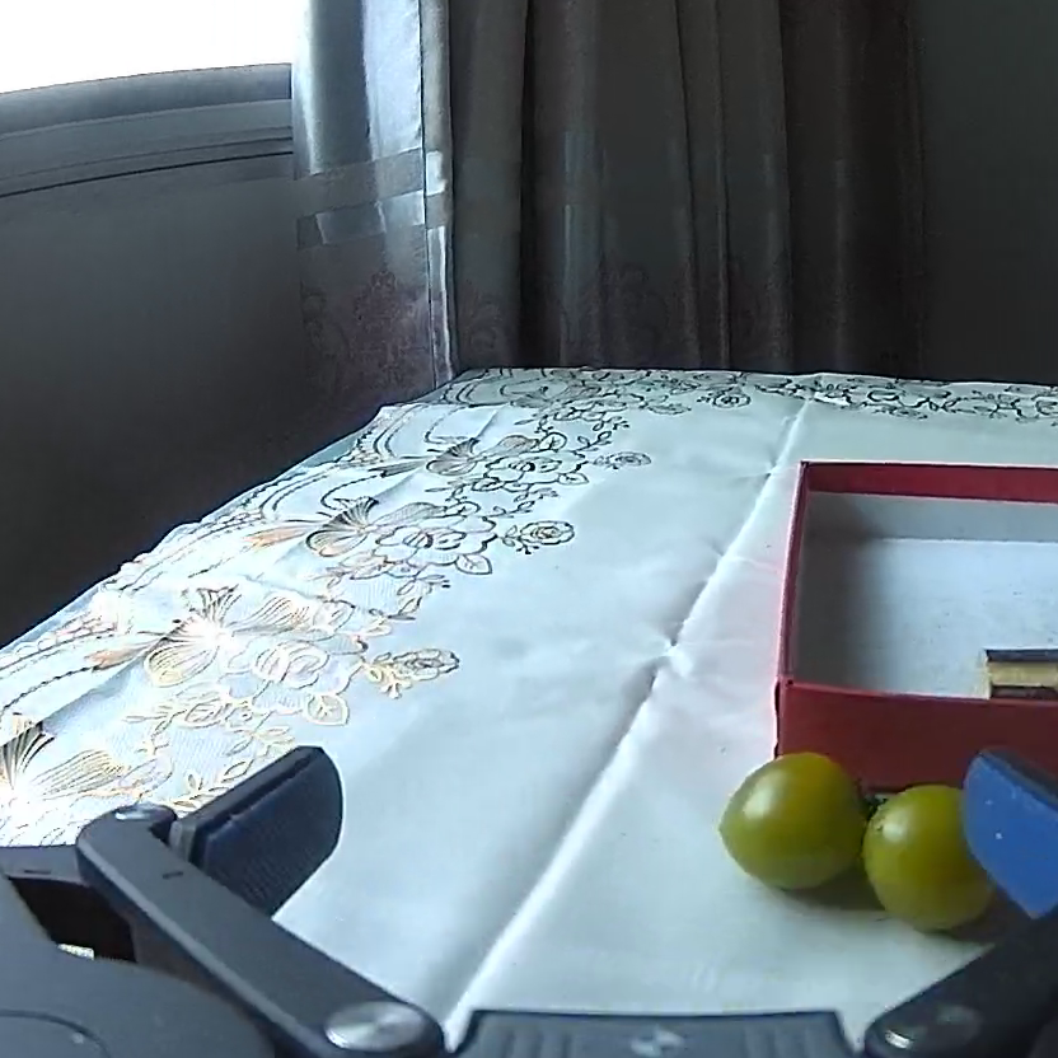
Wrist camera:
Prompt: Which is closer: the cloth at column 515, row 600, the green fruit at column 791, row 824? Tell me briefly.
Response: The green fruit, it seems.

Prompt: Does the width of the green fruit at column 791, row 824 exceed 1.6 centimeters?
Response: Yes

